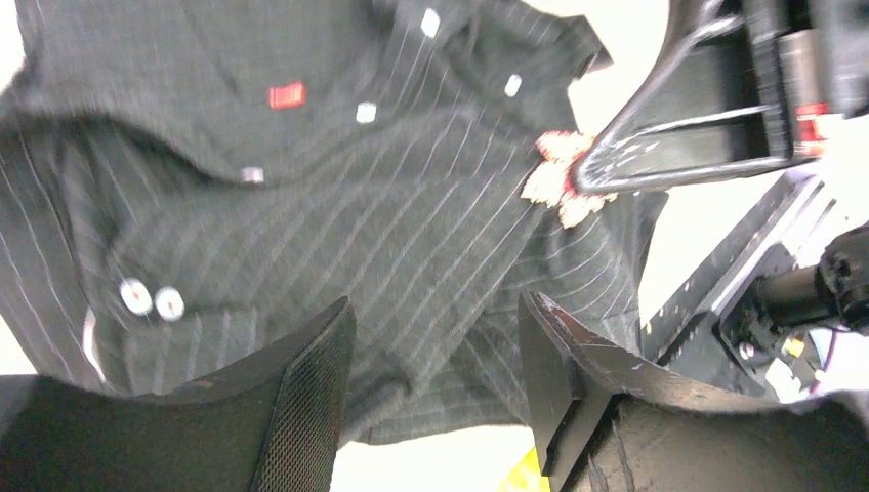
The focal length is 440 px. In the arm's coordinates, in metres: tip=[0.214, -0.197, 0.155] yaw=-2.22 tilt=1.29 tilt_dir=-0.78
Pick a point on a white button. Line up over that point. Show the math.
White button: at (134, 292)
Spot straight below the gripper: (347, 357)
Gap right in the picture ≈ -0.112 m
Gap up in the picture ≈ 0.023 m
Picture right, in the arm's axes = (cos(yaw), sin(yaw)) = (cos(-2.22), sin(-2.22)) = (-0.605, -0.797)
Picture up, in the arm's axes = (-sin(yaw), cos(yaw)) = (0.797, -0.605)
Move = gap right * picture right + gap up * picture up = -0.112 * (-0.605, -0.797) + 0.023 * (0.797, -0.605) = (0.086, 0.075) m
Goal = tip + move = (0.214, -0.197) + (0.086, 0.075) = (0.300, -0.122) m
Distance to move = sqrt(0.086^2 + 0.075^2) = 0.114 m
Lined up already (within 0.02 m)? 0.114 >= 0.02, so no
